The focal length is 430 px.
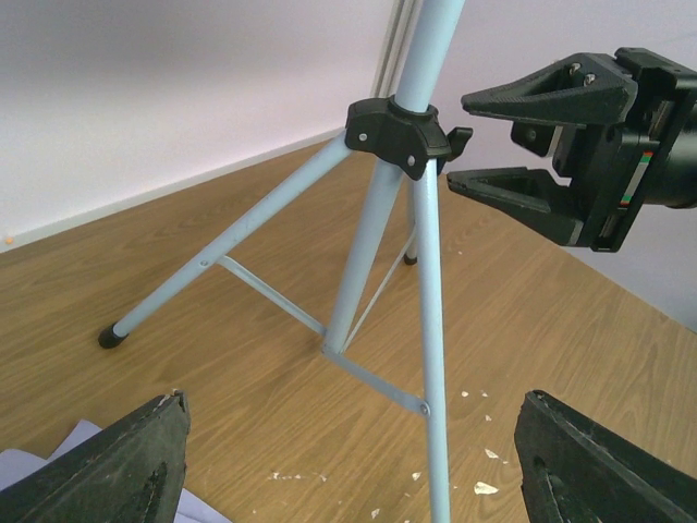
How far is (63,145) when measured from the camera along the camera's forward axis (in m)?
0.451

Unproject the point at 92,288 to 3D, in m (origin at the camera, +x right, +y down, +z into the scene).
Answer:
(-0.259, 0.022, 0.431)

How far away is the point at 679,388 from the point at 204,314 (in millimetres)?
559

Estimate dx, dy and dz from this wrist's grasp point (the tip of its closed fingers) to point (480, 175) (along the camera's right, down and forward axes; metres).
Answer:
(0.083, -0.090, 0.171)

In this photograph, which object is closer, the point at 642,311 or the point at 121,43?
the point at 121,43

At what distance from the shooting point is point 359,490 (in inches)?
13.81

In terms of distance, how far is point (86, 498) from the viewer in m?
0.061

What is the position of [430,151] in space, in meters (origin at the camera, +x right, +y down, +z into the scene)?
(0.044, -0.060, 0.224)

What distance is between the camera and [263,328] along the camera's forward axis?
441 mm

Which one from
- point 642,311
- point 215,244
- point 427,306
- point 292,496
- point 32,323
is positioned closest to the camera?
point 427,306

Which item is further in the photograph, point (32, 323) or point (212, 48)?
point (212, 48)

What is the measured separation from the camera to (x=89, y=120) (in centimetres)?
45.6

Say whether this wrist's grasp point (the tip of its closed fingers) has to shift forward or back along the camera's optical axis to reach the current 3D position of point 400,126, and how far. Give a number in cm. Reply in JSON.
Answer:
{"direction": "forward", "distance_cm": 13.4}

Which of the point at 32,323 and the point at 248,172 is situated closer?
the point at 32,323

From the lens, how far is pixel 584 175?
9.63 inches

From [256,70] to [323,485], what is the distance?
51.7 cm

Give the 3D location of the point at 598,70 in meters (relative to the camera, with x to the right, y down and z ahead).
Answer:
(0.129, -0.100, 0.217)

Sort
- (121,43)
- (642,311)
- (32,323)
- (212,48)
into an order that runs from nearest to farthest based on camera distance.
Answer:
(32,323) → (121,43) → (212,48) → (642,311)

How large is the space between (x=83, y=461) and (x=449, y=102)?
0.781 meters

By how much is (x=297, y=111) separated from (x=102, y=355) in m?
0.478

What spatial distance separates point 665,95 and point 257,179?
1.654ft

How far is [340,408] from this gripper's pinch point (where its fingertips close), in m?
0.318

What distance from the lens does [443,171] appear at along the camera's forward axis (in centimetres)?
78.1

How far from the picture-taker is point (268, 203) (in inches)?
10.70

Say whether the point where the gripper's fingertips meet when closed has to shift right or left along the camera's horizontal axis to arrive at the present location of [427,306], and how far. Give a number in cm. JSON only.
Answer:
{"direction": "right", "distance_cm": 4.6}

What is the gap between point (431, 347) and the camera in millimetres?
253

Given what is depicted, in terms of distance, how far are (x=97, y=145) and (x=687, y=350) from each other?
777 mm
